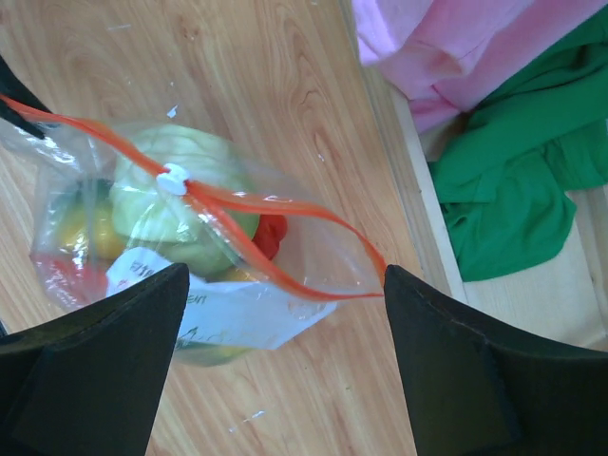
(1) Range to the spot at x=505, y=185? Tell me briefly.
Solution: 0.402 m, roughly.
(2) In this image, which is closer: the spot at x=343, y=140 or the spot at x=27, y=115? Answer in a sentence.
Solution: I'd say the spot at x=27, y=115.
(3) Am I right that the spot at x=453, y=177 is closer to the camera than the spot at x=68, y=218, or not? Answer yes or no.
Solution: No
(4) the spot at x=207, y=322 or the spot at x=356, y=127 nearer to camera
Answer in a sentence.
Solution: The spot at x=207, y=322 is nearer.
(5) Say how far the spot at x=207, y=322 is from the spot at x=68, y=218. Tell me briefly.
Solution: Roughly 0.094 m.
